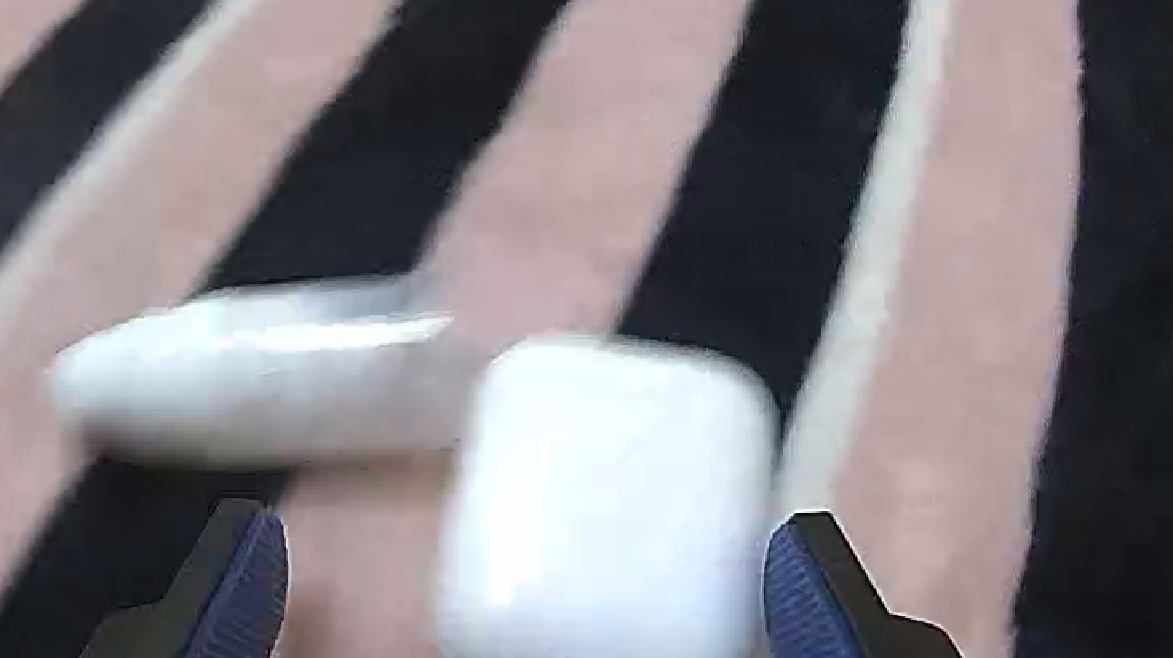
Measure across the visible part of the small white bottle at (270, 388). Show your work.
Physical size ≈ 2.6 cm
Endpoints: (264, 289), (276, 470)
Size in pixels = √((276 − 264)² + (470 − 289)²) = 181 px
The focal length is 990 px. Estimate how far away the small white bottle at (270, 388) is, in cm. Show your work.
Depth = focal length × physical size / size in pixels = 990 × 2.6 / 181 = 14.2 cm
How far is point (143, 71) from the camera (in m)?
0.187
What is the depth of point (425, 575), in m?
0.133
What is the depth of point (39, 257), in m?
0.162
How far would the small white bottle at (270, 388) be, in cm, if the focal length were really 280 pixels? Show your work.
Depth = focal length × physical size / size in pixels = 280 × 2.6 / 181 = 4.0 cm
